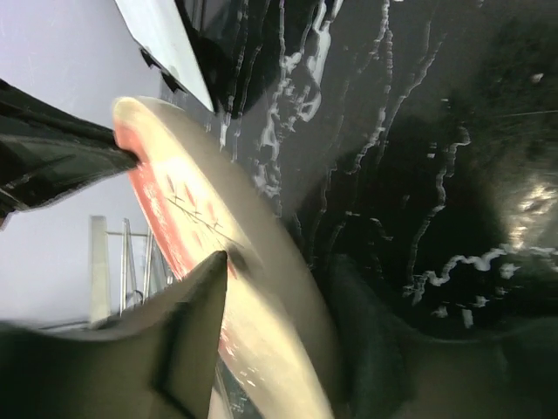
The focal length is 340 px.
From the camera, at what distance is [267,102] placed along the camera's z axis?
0.240 m

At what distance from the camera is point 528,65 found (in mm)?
94

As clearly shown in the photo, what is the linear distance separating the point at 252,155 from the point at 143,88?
54.3cm

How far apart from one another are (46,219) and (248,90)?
28.36 inches

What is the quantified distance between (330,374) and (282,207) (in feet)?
0.441

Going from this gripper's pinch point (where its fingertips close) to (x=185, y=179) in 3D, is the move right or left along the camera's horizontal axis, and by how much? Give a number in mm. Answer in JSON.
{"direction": "left", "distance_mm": 39}

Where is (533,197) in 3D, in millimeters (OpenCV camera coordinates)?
(70, -4, 94)

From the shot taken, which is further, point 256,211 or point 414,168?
point 414,168

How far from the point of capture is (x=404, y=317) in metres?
0.076

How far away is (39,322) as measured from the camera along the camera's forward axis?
915 millimetres

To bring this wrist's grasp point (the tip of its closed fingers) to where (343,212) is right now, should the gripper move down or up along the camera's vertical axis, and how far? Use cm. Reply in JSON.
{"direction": "up", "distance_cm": 2.0}

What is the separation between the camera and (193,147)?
11.1 centimetres

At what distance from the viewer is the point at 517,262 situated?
0.097 m

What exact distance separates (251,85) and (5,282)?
877 mm

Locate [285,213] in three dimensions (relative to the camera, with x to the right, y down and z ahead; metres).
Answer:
(0.002, 0.000, 0.219)

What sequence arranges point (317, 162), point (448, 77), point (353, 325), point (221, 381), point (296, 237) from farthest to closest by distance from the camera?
point (221, 381)
point (296, 237)
point (317, 162)
point (448, 77)
point (353, 325)

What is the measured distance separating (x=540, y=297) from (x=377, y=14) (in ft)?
0.406

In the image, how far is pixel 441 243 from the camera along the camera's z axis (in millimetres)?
119

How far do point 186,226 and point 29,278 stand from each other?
87.4cm

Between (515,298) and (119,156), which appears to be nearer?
(515,298)

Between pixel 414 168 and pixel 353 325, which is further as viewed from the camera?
pixel 414 168

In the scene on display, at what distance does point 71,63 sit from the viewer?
62.3cm

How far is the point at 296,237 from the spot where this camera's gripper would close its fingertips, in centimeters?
5.9

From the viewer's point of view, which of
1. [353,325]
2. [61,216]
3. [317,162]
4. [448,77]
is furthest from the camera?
[61,216]

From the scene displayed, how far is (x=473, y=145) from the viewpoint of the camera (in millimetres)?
108

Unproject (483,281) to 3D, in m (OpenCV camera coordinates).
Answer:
(0.063, 0.021, 0.106)

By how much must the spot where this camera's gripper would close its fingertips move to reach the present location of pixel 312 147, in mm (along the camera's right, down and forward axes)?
(19, -56, 42)
